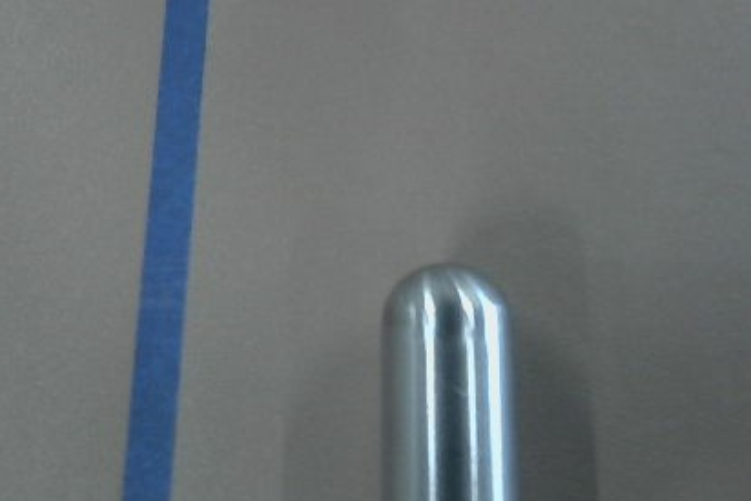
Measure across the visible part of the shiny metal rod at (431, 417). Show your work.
Actual span ≈ 2.4 cm
Endpoints: (383, 420), (510, 414)
Apparent span = √((510 − 383)² + (420 − 414)²) = 127 px
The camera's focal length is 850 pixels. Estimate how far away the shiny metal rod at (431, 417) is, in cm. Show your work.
Distance = focal length × actual span / apparent span = 850 × 2.4 / 127 = 16.1 cm
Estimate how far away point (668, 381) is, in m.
0.178
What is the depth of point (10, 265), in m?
0.185
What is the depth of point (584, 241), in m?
0.184
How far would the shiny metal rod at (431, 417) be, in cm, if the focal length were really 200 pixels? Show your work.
Distance = focal length × actual span / apparent span = 200 × 2.4 / 127 = 3.8 cm
